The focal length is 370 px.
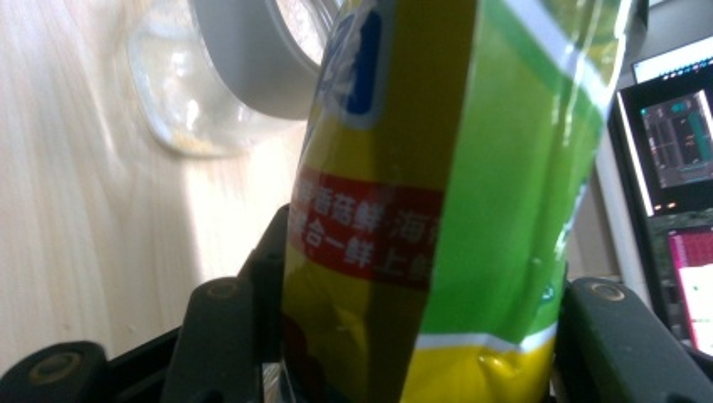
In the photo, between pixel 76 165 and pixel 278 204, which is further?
pixel 278 204

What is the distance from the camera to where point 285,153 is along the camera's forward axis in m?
0.247

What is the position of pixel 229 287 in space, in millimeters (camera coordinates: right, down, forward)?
(-25, 17, 73)

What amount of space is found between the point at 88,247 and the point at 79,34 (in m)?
0.096

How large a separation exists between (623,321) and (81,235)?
18.1 cm

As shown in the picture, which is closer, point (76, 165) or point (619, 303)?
point (619, 303)

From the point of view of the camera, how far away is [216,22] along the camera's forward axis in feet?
0.398

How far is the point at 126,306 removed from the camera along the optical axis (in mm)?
157

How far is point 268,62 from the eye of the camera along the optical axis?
4.84 inches

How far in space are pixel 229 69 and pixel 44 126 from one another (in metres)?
0.084

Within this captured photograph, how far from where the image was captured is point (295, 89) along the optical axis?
0.134 m

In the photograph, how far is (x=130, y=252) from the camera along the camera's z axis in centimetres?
16.2

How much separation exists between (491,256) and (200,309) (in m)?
0.051

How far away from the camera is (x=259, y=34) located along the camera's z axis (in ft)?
0.382

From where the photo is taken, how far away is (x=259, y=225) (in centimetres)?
22.1

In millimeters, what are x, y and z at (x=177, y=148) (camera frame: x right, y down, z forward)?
(-92, -27, 188)

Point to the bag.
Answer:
(438,192)

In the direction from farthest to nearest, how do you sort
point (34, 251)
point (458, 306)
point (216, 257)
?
point (216, 257)
point (34, 251)
point (458, 306)
